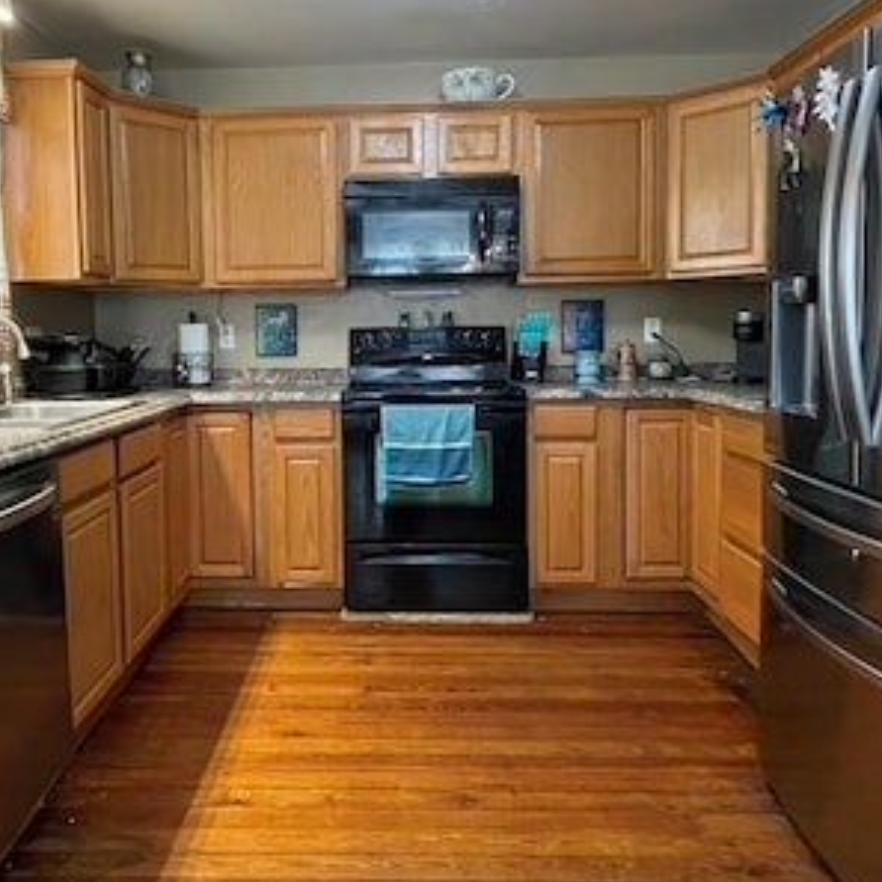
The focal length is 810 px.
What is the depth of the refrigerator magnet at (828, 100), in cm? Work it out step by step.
Endpoints: (833, 67), (822, 124)
True size ≈ 12.0 cm
Apparent size = √((833 - 822)² + (124 - 67)²) = 58 px
Distance = focal length × true size / apparent size = 810 × 12.0 / 58 = 167.6 cm
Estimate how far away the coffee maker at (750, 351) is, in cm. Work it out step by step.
Endpoints: (748, 309), (752, 383)
True size ≈ 32.6 cm
Apparent size = √((752 - 748)² + (383 - 309)²) = 74 px
Distance = focal length × true size / apparent size = 810 × 32.6 / 74 = 356.8 cm
